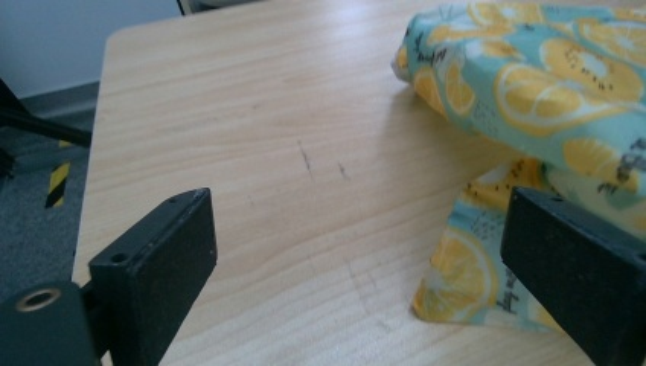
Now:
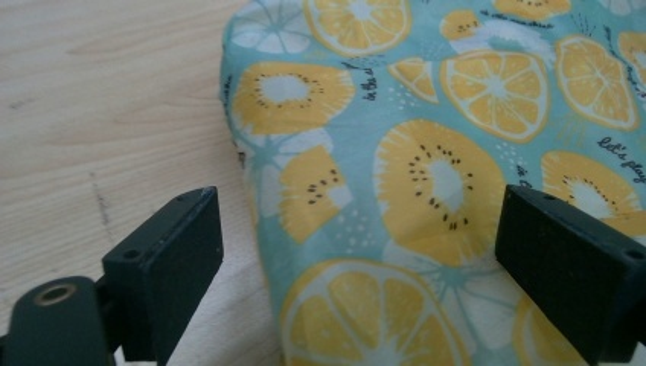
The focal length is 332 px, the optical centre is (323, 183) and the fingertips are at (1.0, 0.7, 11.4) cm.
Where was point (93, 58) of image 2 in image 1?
[299, 81]
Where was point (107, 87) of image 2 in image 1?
[308, 95]
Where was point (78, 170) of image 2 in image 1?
[291, 138]
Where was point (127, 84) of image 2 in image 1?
[321, 93]
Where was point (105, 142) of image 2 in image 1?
[308, 124]
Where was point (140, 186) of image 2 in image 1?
[330, 150]
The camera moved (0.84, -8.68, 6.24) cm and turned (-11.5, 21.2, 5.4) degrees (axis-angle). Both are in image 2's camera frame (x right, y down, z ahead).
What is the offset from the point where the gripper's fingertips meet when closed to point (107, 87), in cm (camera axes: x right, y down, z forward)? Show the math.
In image 1: (308, 95)
Lens distortion: small
Corrected for the turn = (308, 95) rotated by (11.5, -21.2, -5.4) degrees = (155, 13)
Parallax in y = 13 - 87 = -74 px
Pixels from centre = 13 - 183 = -170 px
Depth = (focal length × move down - pixels from centre × move ahead) / parallax = (332 × (-8.68) - (-170) × 6.24) / (-74) = (-2881.76 - (-1060.8)) / (-74) = -1820.96 / (-74) = 24.6 cm
Right of the camera ≈ -16.2 cm
Down from the camera ≈ -7.2 cm
From the fingertips = (right, down, depth) - fingertips = (-16.2, -7.2, 24.6) - (1.0, 0.7, 11.4) = (-17.2, -7.9, 13.2) cm
Between the fingers? no
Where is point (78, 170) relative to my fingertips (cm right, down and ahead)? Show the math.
In image 1: (291, 138)
Lens distortion: small
Corrected for the turn = (291, 138) rotated by (11.5, -21.2, -5.4) degrees = (142, 67)
Parallax in y = 67 - 170 = -103 px
Pixels from centre = 67 - 183 = -116 px
Depth = (focal length × move down - pixels from centre × move ahead) / parallax = (332 × (-8.68) - (-116) × 6.24) / (-103) = (-2881.76 - (-723.84)) / (-103) = -2157.92 / (-103) = 21.0 cm
Right of the camera ≈ -15.7 cm
Down from the camera ≈ -0.8 cm
From the fingertips = (right, down, depth) - fingertips = (-15.7, -0.8, 21.0) - (1.0, 0.7, 11.4) = (-16.7, -1.5, 9.6) cm
Between the fingers? no
